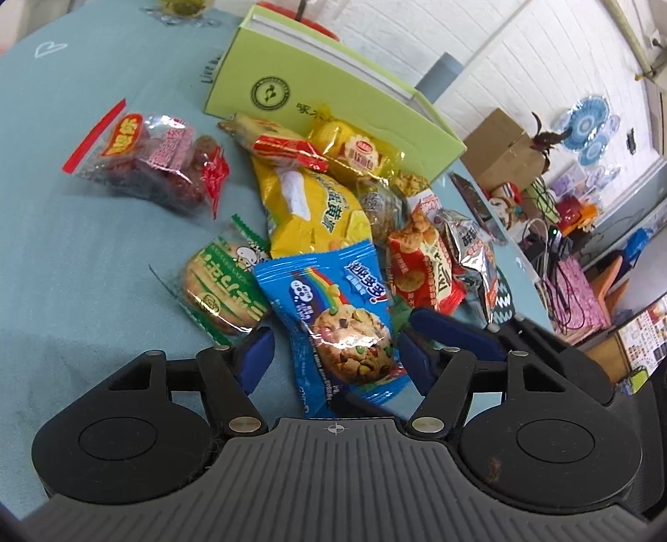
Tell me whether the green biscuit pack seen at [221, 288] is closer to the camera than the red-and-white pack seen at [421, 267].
yes
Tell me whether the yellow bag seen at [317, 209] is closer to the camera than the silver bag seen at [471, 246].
yes
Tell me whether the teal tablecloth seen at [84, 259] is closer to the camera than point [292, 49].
yes
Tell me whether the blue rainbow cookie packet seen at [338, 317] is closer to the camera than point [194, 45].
yes
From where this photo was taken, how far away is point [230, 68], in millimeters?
Close to 216 mm.
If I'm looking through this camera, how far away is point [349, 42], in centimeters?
62.1 cm or so.
